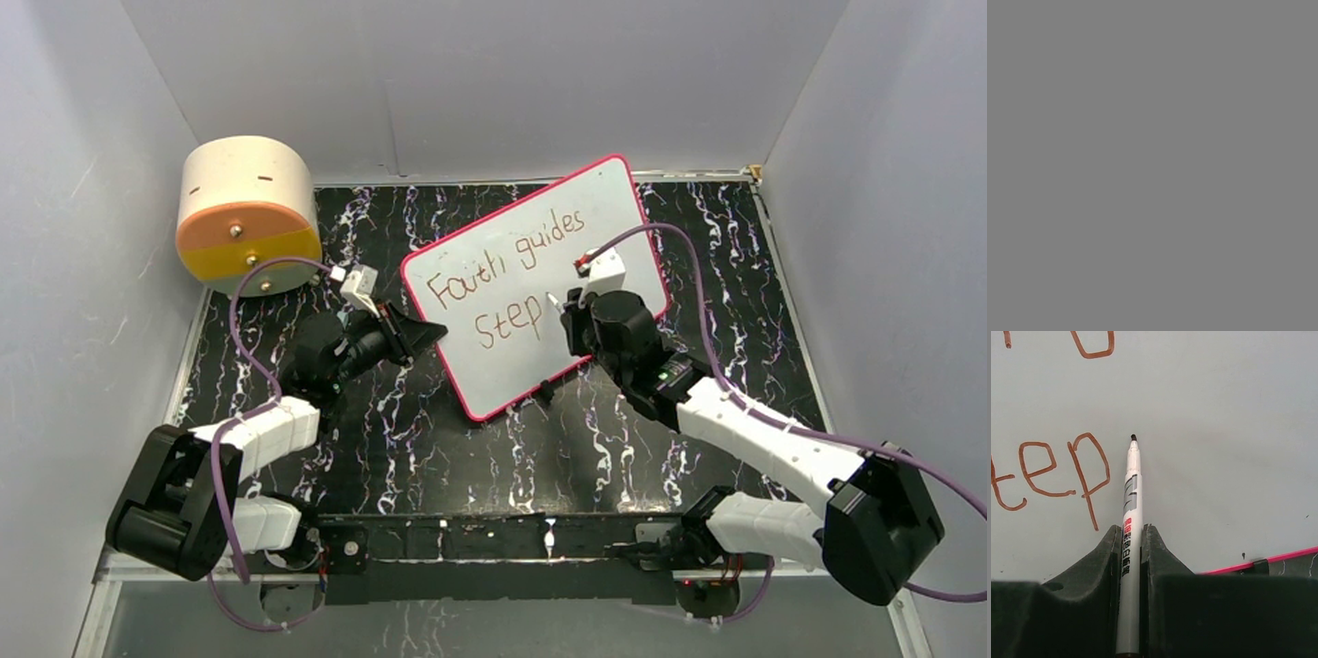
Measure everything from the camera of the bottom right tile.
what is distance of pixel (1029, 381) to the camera 16 centimeters
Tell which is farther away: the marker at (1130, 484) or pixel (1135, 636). the marker at (1130, 484)
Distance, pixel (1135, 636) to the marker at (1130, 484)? 9 centimeters
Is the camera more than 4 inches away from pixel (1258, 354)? yep
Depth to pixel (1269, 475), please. 22 centimeters
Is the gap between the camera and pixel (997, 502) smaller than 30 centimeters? yep
